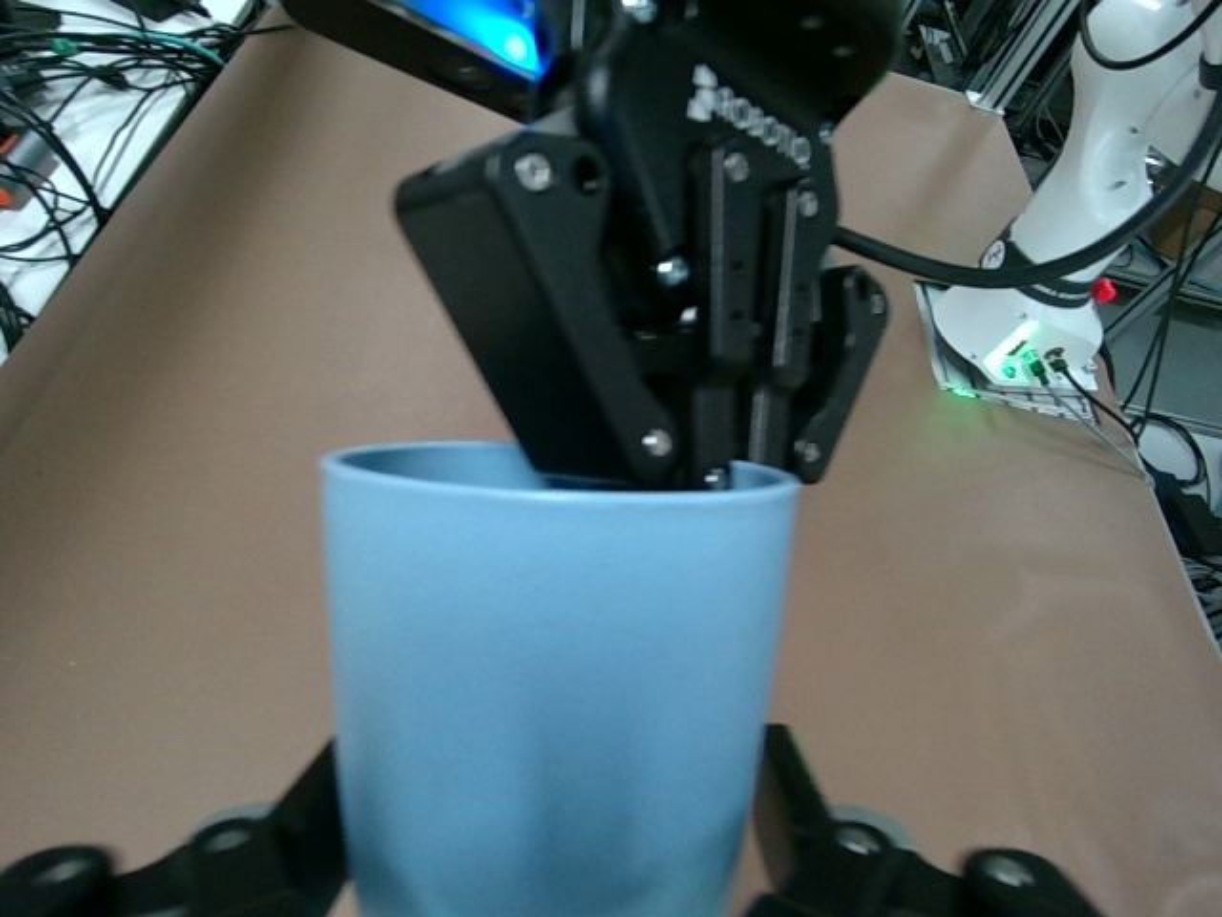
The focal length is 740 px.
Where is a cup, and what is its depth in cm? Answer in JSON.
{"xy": [554, 654], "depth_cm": 9.7}
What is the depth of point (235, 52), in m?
0.95
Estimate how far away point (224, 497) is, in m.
0.62
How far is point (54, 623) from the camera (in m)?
0.54
